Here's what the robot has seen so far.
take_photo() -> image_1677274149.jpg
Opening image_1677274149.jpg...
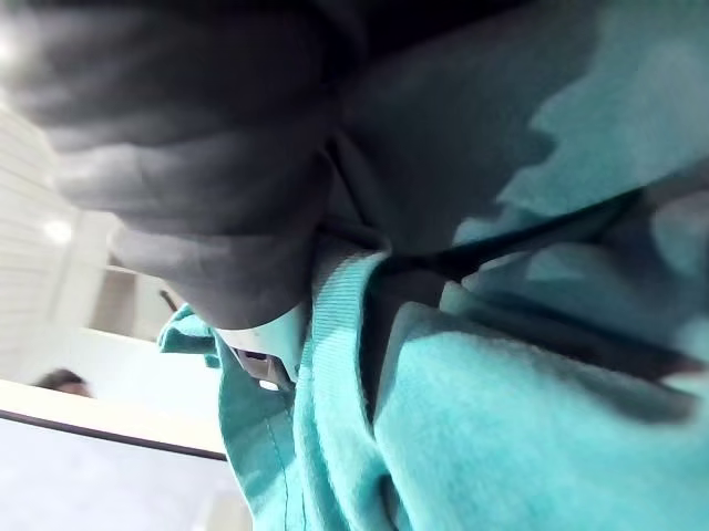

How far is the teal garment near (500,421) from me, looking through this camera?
5.0 cm from the camera.
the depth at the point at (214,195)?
It's 5.1 cm away.
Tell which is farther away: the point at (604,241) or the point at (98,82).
It would be the point at (604,241).
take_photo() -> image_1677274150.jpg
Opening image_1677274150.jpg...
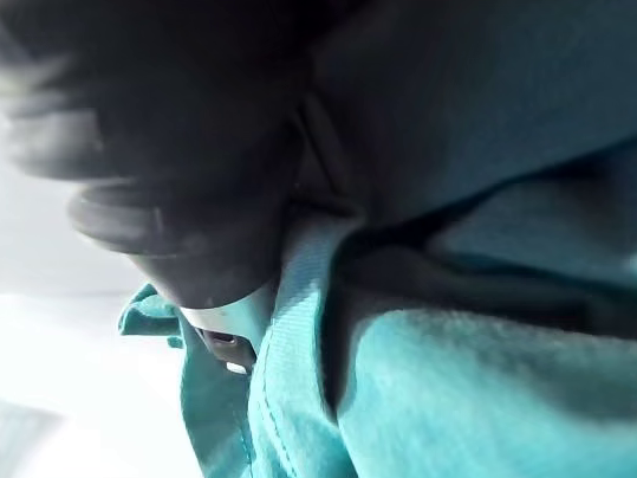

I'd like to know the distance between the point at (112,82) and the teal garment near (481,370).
Roughly 6.2 cm.
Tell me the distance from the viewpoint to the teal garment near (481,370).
Somewhere near 4.9 cm.
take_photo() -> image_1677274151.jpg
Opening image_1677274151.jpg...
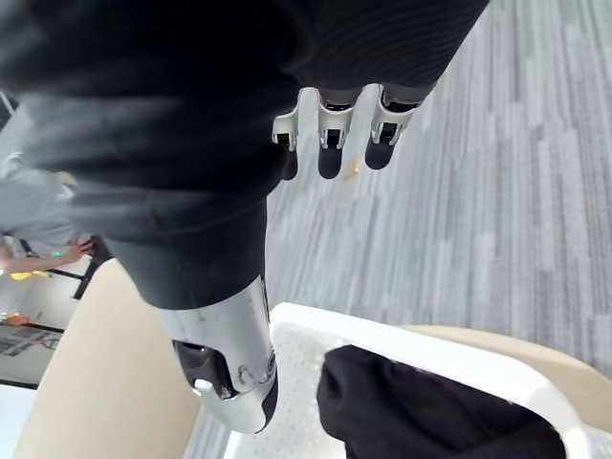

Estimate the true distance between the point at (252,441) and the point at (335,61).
Around 31.9 cm.
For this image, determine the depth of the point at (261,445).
Somewhere near 27.8 cm.
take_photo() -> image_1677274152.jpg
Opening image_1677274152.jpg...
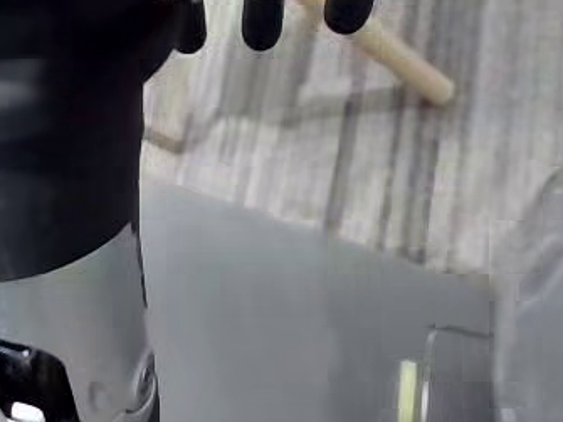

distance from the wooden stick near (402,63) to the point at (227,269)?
I get 29.9 cm.
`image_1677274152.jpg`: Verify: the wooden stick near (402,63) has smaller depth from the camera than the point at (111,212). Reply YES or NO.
NO
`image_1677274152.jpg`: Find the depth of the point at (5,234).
I'd say 5.3 cm.
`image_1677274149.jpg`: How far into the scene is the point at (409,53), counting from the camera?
I'd say 6.2 cm.
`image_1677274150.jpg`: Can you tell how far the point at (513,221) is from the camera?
I'd estimate 6.3 cm.
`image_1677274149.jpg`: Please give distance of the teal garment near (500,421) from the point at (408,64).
Best guess: 6.4 cm.
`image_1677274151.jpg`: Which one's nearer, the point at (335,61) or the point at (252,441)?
The point at (335,61) is closest.
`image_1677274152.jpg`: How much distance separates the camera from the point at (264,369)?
That's 22.3 cm.
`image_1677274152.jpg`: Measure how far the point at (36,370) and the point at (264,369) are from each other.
16.7 cm
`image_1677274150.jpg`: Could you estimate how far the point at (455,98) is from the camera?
Looks like 6.3 cm.
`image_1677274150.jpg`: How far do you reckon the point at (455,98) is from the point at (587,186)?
Roughly 2.7 cm.
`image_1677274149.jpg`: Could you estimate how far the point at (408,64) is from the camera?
Close to 6.3 cm.
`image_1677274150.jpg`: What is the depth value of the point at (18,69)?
The camera is 4.3 cm from the point at (18,69).
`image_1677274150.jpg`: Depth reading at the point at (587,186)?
About 6.1 cm.
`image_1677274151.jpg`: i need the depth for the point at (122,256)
I'd say 5.6 cm.
